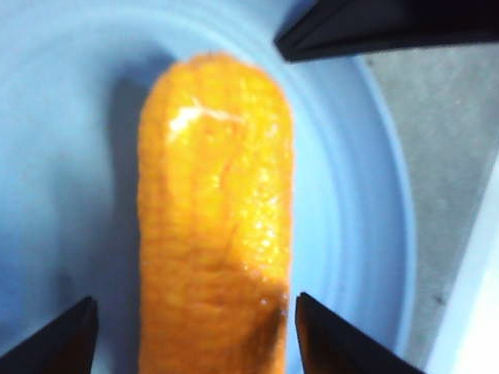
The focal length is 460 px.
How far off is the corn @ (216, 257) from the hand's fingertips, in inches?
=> 0.5 inches from the fingertips.
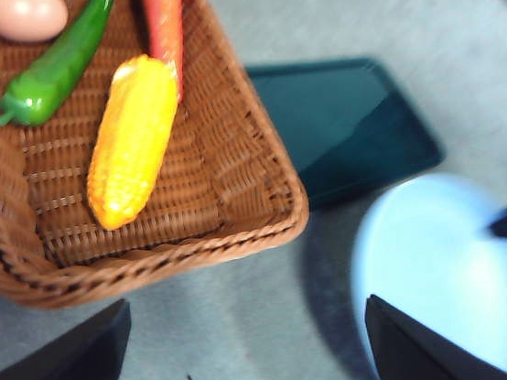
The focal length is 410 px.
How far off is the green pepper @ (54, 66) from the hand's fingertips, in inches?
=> 9.7 inches from the fingertips.
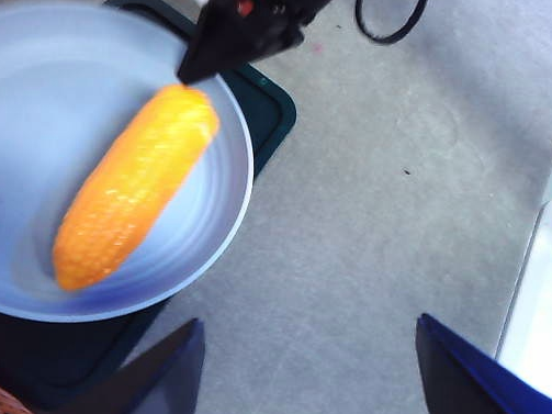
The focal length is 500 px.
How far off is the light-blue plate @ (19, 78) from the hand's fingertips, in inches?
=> 11.8 inches from the fingertips.
